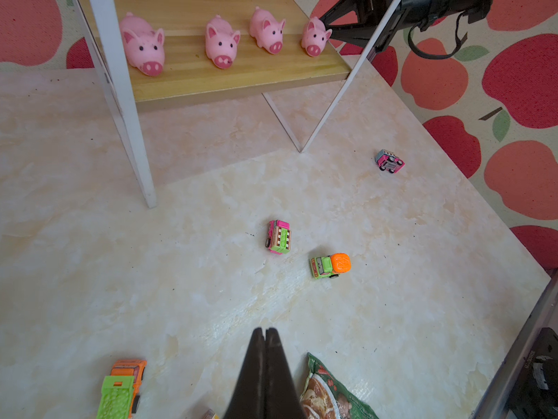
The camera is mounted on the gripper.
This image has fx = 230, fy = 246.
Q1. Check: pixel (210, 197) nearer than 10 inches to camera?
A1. No

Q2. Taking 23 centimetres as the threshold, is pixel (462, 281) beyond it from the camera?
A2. Yes

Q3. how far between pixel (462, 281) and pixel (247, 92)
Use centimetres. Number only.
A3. 49.2

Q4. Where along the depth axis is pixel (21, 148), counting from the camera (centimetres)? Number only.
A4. 28.4

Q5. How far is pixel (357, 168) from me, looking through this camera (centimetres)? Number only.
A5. 49.6

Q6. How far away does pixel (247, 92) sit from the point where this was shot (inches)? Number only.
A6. 9.7

